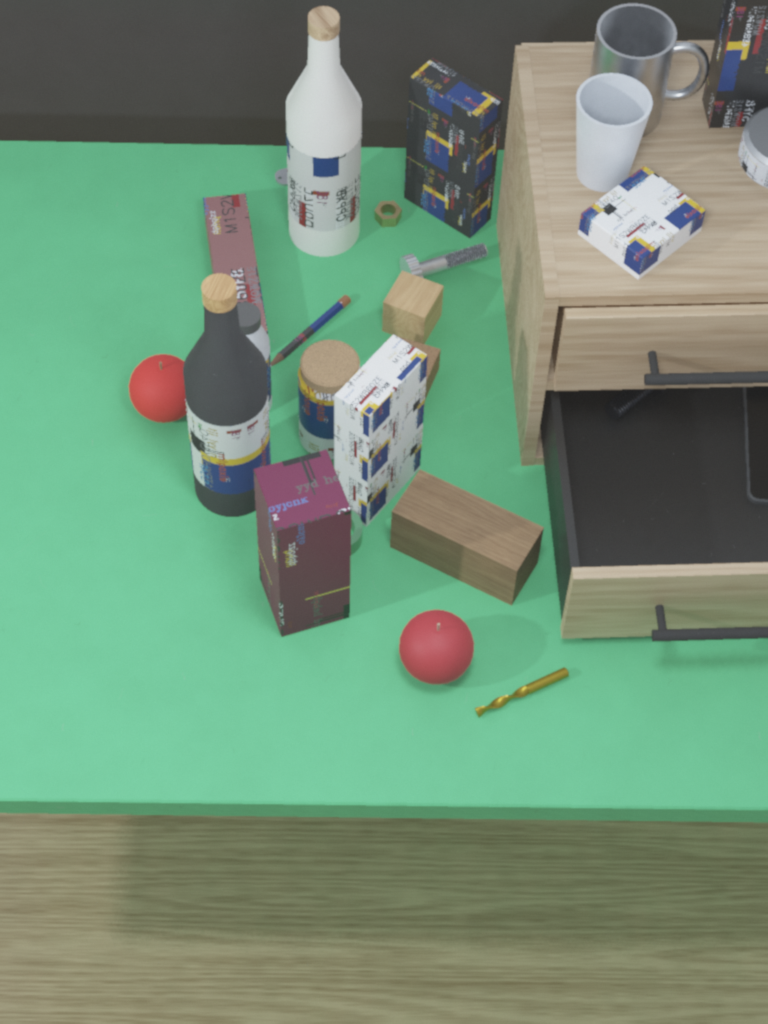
Operator: The nut at (x=388, y=209) vs the box at (x=380, y=427), which is nearer the lens?
Robot: the box
Operator: From where the camera is, is pixel (x=107, y=996) the more distant one compared to pixel (x=239, y=486)? Answer yes or no.
Robot: yes
Operator: Work out how far the box at (x=380, y=427) is from pixel (x=396, y=130). Use m.
Robot: 0.75 meters
Operator: Please determine how far apart the nut at (x=388, y=209) and the block at (x=412, y=307) are. Use m.
Robot: 0.18 meters
Operator: camera distance: pixel (x=242, y=294) less than pixel (x=396, y=130)? Answer yes or no.
Robot: yes
